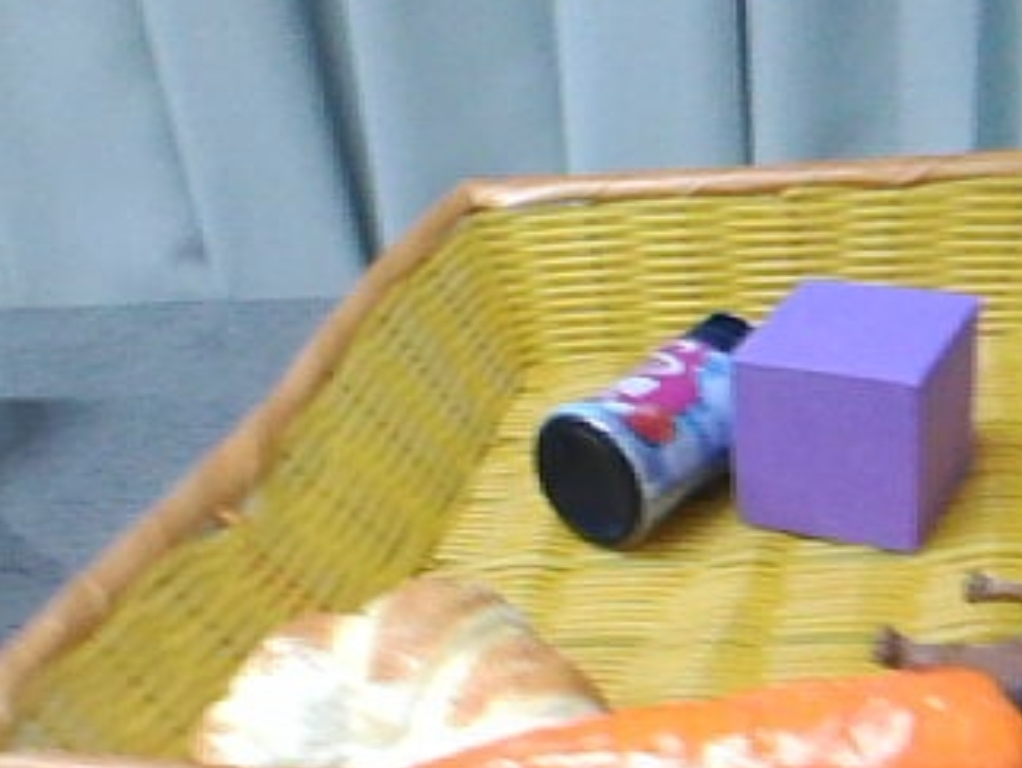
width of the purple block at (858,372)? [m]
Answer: Maybe 0.078 metres.
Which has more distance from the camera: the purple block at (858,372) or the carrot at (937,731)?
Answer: The purple block is deeper.
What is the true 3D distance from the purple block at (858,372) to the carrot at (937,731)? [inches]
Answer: Roughly 7.0 inches.
